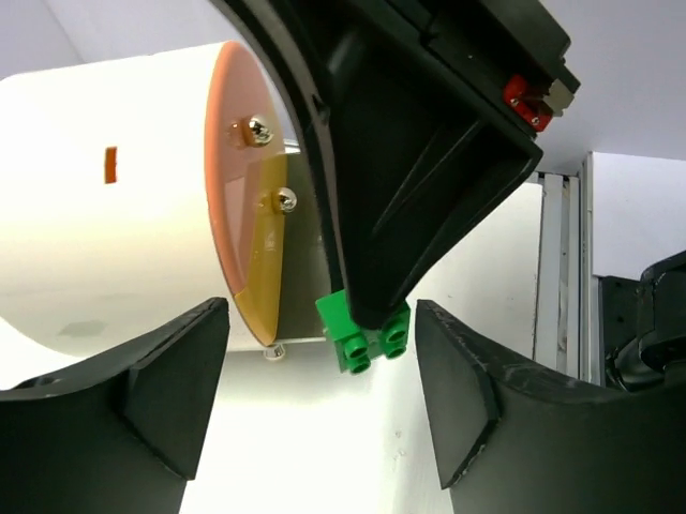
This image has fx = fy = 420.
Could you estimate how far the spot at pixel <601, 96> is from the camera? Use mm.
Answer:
It's roughly 470 mm from the lens.
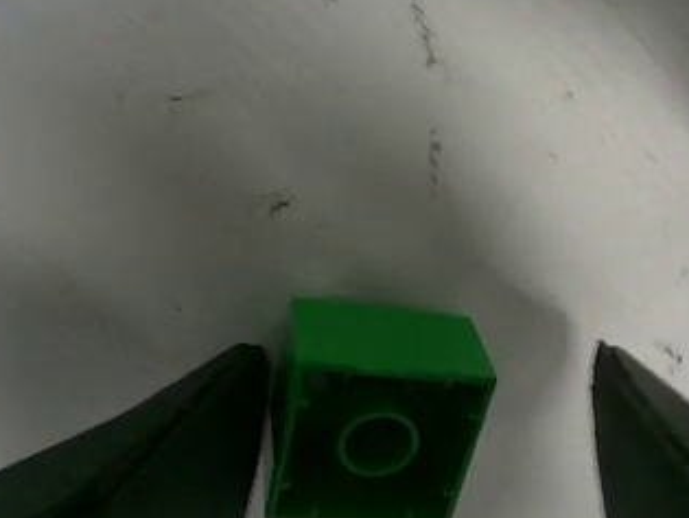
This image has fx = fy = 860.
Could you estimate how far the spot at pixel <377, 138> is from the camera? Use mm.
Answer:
It's roughly 136 mm from the lens.
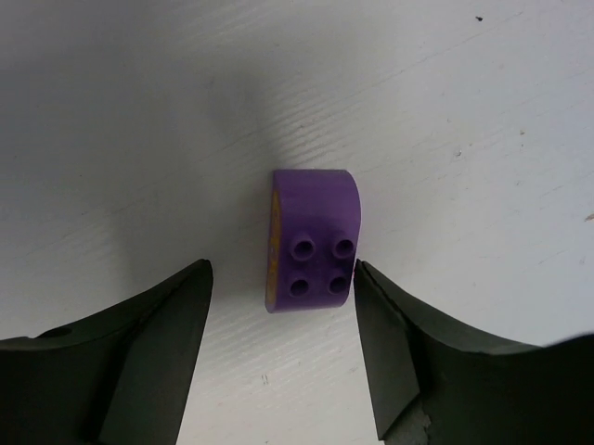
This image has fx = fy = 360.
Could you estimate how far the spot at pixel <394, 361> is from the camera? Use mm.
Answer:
It's roughly 89 mm from the lens.
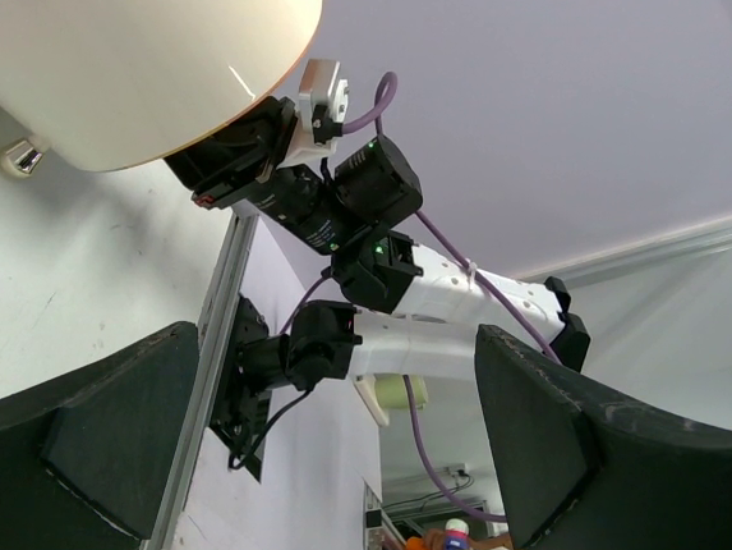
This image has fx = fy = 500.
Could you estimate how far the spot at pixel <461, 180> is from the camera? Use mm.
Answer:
It's roughly 792 mm from the lens.
